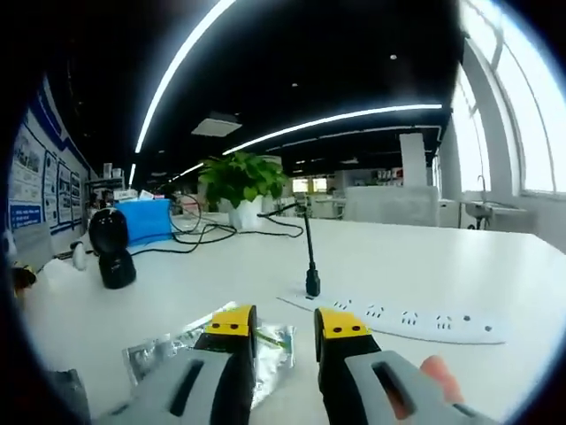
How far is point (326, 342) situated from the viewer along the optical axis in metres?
0.070

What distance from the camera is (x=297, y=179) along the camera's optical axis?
5.362m

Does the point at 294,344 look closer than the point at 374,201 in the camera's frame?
Yes

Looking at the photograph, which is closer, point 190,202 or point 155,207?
point 155,207

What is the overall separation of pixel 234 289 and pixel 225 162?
534mm

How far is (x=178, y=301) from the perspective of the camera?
204mm

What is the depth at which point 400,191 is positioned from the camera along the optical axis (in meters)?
0.722

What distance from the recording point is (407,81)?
6.733 ft

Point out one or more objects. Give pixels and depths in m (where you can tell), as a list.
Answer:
- white counter (495, 283)
- silver packet (270, 350): 0.137 m

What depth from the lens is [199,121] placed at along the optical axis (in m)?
3.313

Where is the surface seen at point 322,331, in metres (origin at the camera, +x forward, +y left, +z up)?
(0.082, -0.014, -0.057)

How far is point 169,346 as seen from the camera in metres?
0.119

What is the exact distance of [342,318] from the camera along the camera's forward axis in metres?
0.089

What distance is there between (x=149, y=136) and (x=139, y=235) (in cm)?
478.3

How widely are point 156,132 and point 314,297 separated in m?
5.046

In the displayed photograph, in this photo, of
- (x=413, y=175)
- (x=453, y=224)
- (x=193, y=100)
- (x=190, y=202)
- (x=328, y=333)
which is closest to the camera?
(x=328, y=333)

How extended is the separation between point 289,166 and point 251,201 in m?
4.980

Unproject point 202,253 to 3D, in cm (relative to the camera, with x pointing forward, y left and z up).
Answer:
(42.3, 22.7, -8.6)
